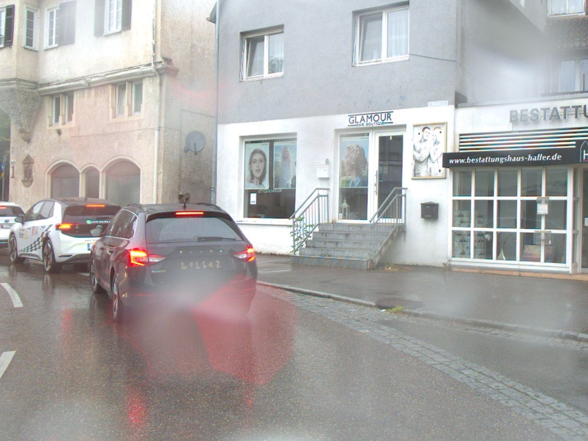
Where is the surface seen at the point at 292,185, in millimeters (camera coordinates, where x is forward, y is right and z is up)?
(18808, -40, 924)

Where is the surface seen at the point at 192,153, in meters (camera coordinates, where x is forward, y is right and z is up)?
(22.95, -3.44, 2.18)

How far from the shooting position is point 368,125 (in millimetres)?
17063

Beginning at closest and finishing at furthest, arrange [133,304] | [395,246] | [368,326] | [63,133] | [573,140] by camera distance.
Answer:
[133,304] → [368,326] → [573,140] → [395,246] → [63,133]

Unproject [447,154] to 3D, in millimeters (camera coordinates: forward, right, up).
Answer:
(15283, 3514, 1453)

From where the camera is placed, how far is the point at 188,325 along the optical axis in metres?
8.13

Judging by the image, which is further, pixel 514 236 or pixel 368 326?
pixel 514 236

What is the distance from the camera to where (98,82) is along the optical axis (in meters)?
23.9

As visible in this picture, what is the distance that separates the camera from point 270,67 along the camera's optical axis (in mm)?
19315

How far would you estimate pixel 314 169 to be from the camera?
18.0m

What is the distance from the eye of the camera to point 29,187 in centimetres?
2721

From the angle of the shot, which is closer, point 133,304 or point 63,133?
point 133,304

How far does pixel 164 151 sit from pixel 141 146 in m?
1.17

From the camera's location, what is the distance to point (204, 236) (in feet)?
27.0

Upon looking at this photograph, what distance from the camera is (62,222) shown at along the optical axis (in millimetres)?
14274

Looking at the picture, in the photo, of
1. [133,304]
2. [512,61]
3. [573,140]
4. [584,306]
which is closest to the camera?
[133,304]

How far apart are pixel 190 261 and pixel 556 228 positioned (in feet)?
28.9

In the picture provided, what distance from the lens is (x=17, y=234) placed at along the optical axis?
16447 millimetres

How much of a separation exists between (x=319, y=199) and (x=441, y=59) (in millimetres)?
4644

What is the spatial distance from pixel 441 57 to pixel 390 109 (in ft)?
5.61

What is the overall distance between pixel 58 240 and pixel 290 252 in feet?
21.2

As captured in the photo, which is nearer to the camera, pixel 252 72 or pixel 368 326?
pixel 368 326

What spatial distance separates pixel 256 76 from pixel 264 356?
12.8 metres
